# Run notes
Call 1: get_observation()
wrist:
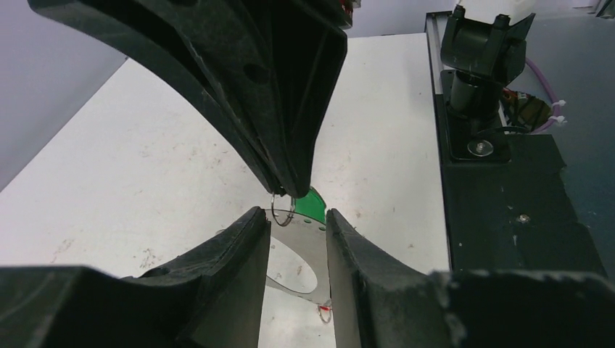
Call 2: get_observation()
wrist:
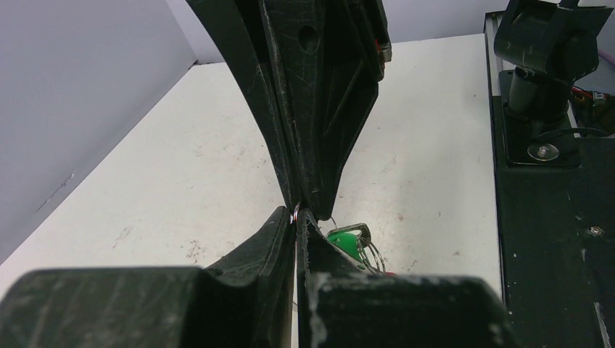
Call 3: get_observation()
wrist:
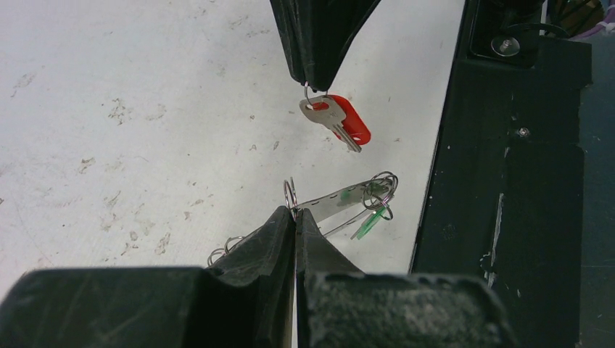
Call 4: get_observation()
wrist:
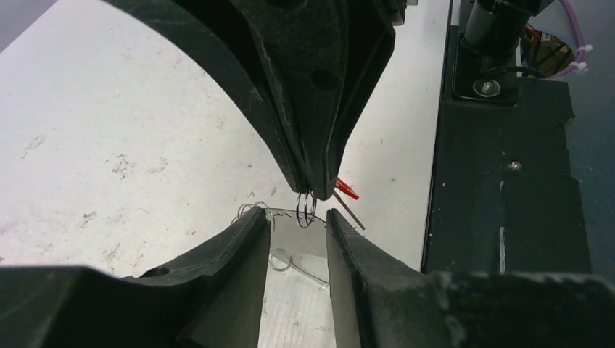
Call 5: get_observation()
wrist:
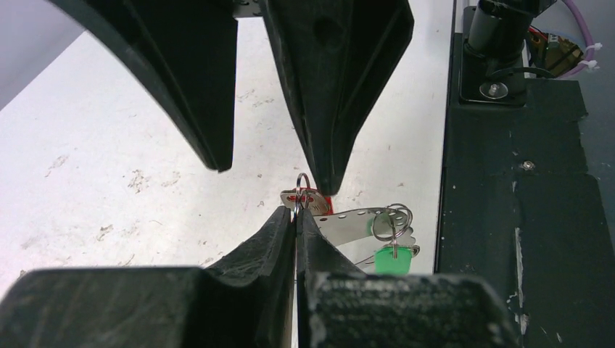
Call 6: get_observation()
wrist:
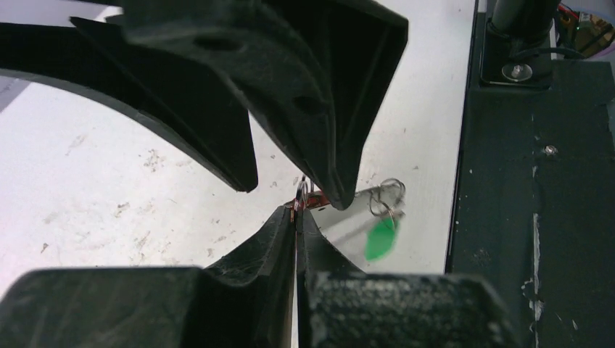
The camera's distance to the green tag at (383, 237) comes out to 0.287 meters.
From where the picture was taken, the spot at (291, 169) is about 0.348 meters away.
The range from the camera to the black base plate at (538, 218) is 0.272 meters.
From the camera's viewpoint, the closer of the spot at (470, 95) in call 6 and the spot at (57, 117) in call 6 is the spot at (470, 95) in call 6.
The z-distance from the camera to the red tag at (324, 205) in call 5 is 0.159 meters.
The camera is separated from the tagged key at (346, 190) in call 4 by 0.320 meters.
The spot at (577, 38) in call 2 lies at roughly 0.303 meters from the camera.
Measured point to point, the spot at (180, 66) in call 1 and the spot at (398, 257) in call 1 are 0.302 meters apart.
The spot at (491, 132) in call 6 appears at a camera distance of 0.324 meters.
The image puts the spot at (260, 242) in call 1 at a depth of 0.128 meters.
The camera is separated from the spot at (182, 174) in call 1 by 0.480 meters.
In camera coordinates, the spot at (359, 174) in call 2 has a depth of 0.428 meters.
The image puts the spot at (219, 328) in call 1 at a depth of 0.074 meters.
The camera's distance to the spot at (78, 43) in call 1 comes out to 0.690 meters.
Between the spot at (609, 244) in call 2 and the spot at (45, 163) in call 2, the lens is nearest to the spot at (609, 244) in call 2.
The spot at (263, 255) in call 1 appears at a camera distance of 0.140 meters.
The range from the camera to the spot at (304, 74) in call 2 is 0.125 meters.
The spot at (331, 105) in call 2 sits 0.145 meters from the camera.
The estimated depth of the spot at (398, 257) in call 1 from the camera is 0.339 meters.
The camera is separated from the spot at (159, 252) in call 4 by 0.315 meters.
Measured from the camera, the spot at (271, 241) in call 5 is 0.098 meters away.
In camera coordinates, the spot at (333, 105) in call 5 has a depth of 0.103 meters.
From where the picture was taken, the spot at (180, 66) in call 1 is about 0.100 meters away.
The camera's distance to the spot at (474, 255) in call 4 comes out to 0.282 meters.
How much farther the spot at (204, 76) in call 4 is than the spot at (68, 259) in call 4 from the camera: 0.119 meters.
